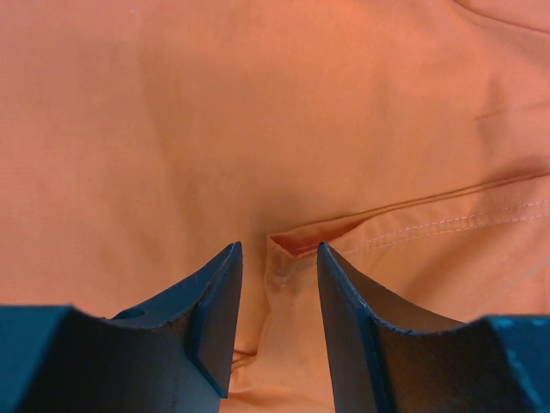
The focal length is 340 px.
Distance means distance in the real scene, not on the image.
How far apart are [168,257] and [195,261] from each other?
1.3 centimetres

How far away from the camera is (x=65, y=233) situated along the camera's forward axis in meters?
0.159

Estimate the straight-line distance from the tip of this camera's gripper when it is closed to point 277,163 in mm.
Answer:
42

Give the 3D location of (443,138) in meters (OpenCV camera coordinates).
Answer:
(0.078, -0.035, 0.162)

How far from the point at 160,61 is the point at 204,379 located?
123 mm

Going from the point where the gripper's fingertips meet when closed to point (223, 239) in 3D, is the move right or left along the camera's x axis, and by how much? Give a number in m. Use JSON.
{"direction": "left", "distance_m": 0.027}

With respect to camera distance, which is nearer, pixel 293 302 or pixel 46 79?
pixel 46 79

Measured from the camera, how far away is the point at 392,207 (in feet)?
0.560

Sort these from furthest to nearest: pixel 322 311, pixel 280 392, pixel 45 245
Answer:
pixel 280 392 > pixel 45 245 > pixel 322 311

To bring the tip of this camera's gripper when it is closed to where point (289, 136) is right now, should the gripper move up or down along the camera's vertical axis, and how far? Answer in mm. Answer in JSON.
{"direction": "up", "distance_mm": 52}

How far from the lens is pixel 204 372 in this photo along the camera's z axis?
78mm

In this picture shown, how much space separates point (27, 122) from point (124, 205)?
0.169 feet

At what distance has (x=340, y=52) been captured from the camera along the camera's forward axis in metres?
0.145

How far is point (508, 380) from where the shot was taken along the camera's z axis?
3.0cm

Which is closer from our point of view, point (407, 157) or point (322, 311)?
point (322, 311)

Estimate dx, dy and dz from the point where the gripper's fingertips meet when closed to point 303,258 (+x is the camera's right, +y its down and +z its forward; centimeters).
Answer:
(1.2, 0.5, 1.9)

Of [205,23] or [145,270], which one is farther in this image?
[145,270]

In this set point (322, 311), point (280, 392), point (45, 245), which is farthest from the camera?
point (280, 392)

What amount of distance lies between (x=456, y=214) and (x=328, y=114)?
87 mm

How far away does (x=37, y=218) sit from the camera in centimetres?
15.6

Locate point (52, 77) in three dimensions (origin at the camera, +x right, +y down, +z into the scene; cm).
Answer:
(-9.5, -5.6, 13.8)

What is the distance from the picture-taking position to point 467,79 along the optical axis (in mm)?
154

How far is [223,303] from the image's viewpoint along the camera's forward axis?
0.099m

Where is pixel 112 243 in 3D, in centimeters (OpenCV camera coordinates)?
(-8.2, 1.5, 16.3)

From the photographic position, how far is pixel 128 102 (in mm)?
144

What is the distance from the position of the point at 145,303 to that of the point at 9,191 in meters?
0.117

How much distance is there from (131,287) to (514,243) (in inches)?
8.12
